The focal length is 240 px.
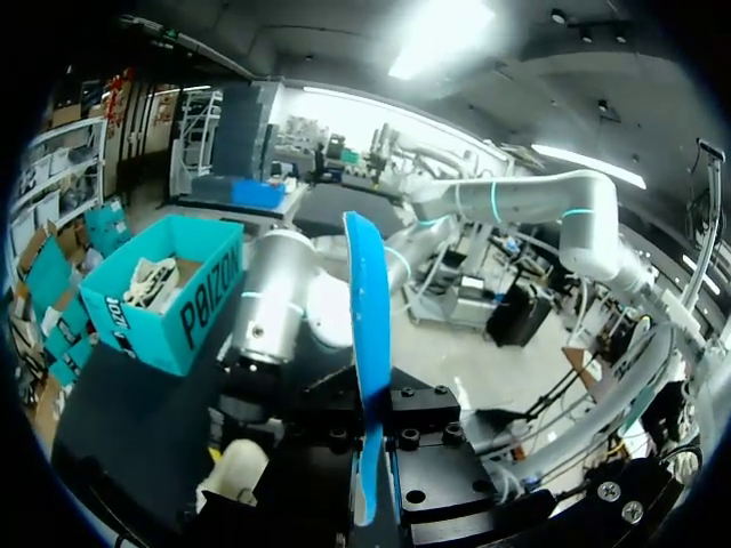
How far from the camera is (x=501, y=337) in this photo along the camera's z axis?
1934mm

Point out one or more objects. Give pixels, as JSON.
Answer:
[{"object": "shoebox", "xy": [173, 301]}, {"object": "insole", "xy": [368, 344]}]

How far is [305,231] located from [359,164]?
3338 mm

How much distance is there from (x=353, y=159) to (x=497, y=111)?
2954mm

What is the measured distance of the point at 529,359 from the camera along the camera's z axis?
1.996 m

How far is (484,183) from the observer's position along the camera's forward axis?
460 millimetres

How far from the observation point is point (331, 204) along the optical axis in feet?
5.496

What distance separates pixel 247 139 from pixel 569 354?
226.2 centimetres

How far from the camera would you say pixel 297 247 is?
1.156ft

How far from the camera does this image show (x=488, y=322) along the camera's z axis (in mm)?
2069

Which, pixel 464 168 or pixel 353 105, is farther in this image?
pixel 353 105

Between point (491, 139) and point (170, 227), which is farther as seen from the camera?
point (491, 139)

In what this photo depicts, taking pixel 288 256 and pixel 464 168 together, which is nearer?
pixel 288 256

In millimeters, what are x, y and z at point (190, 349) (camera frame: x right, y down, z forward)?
(-358, 136, 362)

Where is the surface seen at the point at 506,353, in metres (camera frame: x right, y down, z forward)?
(1.288, 0.698, 1.989)

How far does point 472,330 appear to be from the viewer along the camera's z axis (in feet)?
7.069

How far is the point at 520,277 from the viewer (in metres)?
1.946

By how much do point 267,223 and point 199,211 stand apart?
514 millimetres
